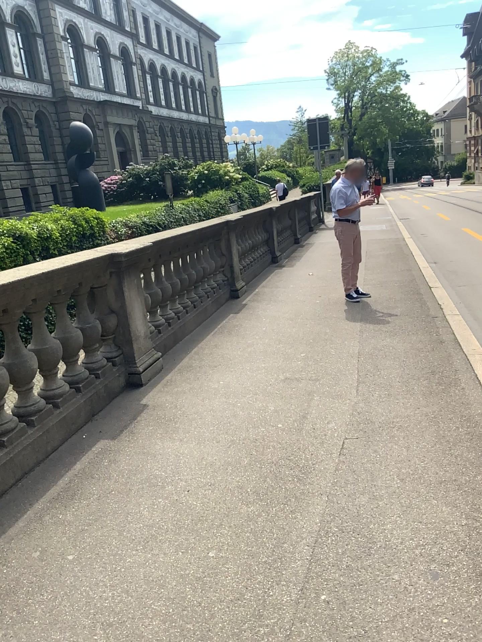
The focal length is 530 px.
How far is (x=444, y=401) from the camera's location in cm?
345

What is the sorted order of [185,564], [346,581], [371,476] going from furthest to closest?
1. [371,476]
2. [185,564]
3. [346,581]

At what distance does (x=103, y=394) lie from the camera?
378cm

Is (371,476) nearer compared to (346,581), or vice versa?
(346,581)

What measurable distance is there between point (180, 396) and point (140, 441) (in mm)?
695

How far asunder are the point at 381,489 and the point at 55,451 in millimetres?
1832

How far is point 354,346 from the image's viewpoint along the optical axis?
4754mm

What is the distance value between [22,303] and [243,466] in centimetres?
148

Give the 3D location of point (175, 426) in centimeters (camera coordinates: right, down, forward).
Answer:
(-41, 71, 338)

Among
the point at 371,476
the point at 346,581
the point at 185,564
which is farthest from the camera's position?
the point at 371,476

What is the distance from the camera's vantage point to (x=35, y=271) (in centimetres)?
300

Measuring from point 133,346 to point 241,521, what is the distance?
2035 mm

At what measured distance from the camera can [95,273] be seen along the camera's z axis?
3.66 meters

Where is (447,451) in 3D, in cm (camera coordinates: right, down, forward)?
(110, 73, 284)

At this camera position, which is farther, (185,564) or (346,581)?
(185,564)

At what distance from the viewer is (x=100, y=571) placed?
213 centimetres

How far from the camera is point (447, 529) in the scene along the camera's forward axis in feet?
7.30

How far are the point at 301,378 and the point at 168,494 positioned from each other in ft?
5.59

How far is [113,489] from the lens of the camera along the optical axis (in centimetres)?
271

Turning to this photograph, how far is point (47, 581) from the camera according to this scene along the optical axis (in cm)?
209

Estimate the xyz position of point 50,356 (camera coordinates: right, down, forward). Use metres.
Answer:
(-1.14, 0.25, 3.21)

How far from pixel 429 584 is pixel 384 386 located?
1952 mm
